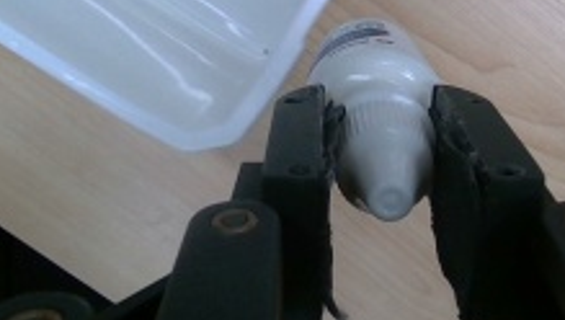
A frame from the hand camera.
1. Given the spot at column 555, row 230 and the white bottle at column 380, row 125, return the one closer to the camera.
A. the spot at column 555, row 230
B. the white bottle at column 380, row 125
A. the spot at column 555, row 230
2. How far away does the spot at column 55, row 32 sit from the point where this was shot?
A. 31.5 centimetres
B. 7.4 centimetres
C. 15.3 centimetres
A. 31.5 centimetres
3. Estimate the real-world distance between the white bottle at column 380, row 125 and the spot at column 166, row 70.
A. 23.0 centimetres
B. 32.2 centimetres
A. 23.0 centimetres
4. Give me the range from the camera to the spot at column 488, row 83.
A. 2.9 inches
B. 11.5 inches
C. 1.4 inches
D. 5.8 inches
B. 11.5 inches
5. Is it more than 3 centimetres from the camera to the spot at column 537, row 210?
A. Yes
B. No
A. Yes
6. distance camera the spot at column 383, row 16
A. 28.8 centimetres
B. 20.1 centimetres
A. 28.8 centimetres
